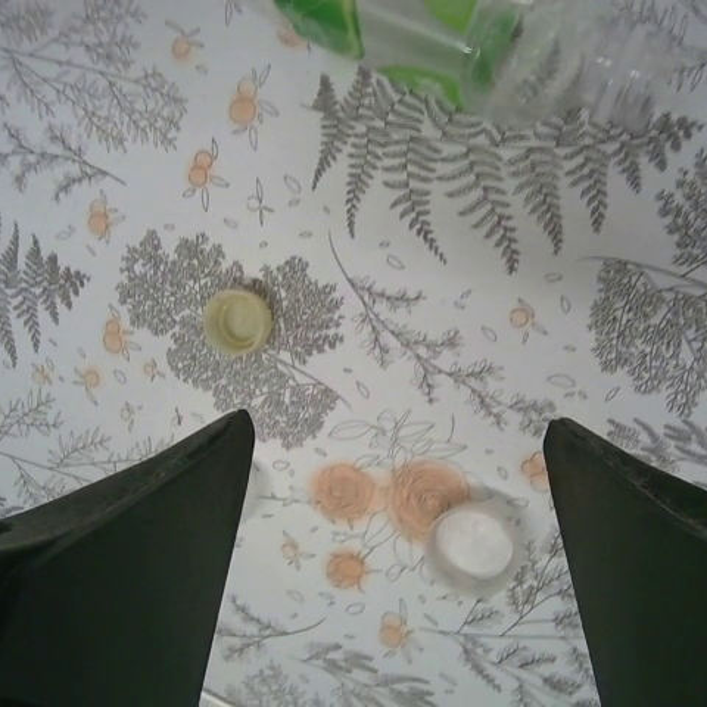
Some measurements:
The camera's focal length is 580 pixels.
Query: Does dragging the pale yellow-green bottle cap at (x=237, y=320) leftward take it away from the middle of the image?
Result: yes
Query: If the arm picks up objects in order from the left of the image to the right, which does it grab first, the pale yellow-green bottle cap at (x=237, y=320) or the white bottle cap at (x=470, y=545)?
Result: the pale yellow-green bottle cap
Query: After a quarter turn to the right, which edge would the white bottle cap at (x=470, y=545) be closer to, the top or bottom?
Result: bottom
